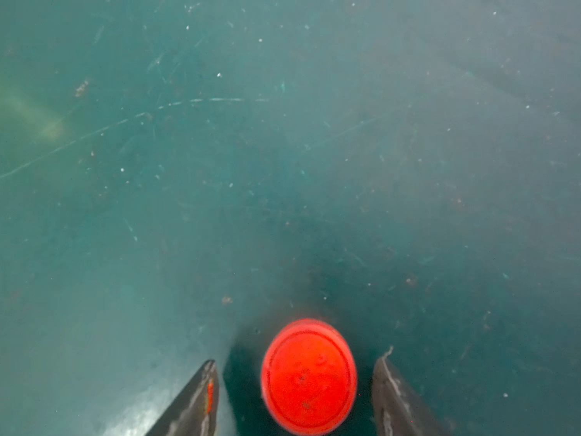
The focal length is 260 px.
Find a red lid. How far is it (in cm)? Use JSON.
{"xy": [310, 376], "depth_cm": 8.6}
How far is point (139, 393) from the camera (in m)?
0.106
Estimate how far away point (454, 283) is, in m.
0.106
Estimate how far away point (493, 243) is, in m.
0.109
